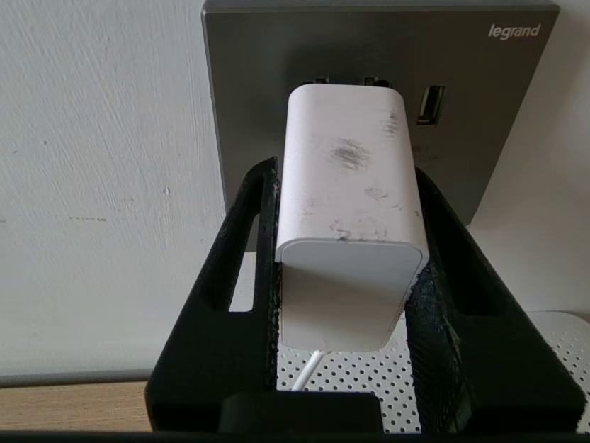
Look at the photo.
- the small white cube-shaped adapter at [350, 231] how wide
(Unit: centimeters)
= 3
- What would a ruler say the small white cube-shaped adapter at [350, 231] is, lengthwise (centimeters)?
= 6
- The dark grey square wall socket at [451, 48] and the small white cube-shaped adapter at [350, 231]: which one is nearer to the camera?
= small white cube-shaped adapter
